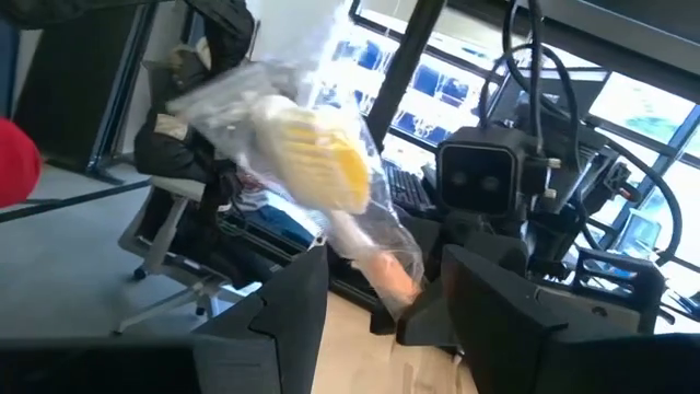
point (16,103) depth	83.8 inches.
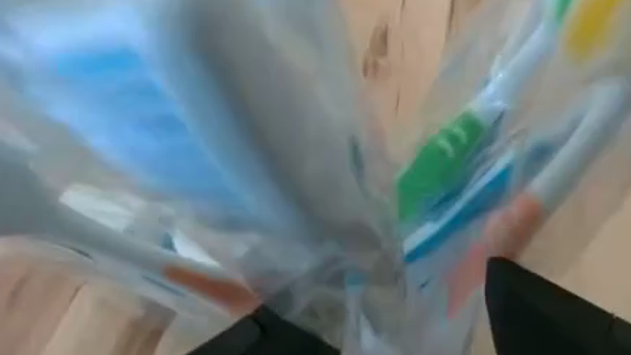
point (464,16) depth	12.6 inches.
